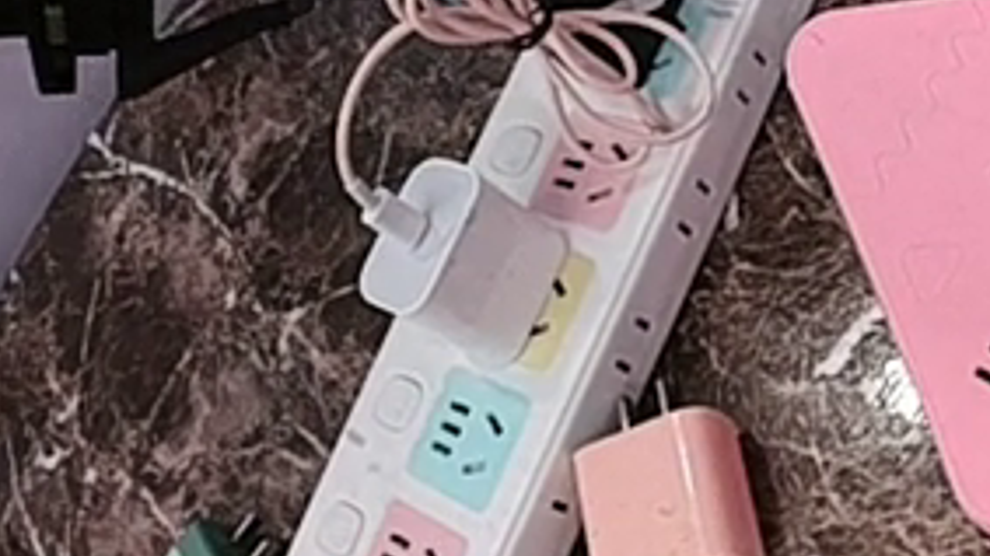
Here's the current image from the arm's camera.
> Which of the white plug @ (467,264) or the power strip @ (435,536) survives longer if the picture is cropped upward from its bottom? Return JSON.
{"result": "the white plug"}
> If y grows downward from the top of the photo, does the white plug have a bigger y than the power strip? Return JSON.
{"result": "no"}
